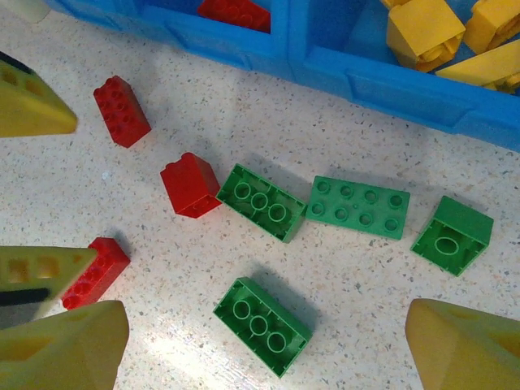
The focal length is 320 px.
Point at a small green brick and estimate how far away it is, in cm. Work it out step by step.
Location: (369, 209)
Edge pixels: (311, 197), (405, 216)
Size in pixels = sqrt((405 - 311)**2 + (216 - 197)**2) = 96 px
True size ~ 6.2 cm
Depth = focal length * true size / size in pixels = 320 * 6.2 / 96 = 20.7 cm
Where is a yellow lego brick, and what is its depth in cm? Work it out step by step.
Location: (425, 32)
Edge pixels: (387, 36), (461, 36)
Size in pixels = 461 - 387 = 74 px
True size ~ 4.7 cm
Depth = focal length * true size / size in pixels = 320 * 4.7 / 74 = 20.3 cm
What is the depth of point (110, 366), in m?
0.085
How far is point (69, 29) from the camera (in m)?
0.371
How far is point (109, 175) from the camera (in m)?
0.311
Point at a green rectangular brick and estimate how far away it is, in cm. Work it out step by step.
Location: (271, 332)
Edge pixels: (226, 294), (296, 355)
Size in pixels = sqrt((296 - 226)**2 + (355 - 294)**2) = 93 px
True size ~ 6.4 cm
Depth = focal length * true size / size in pixels = 320 * 6.4 / 93 = 22.0 cm
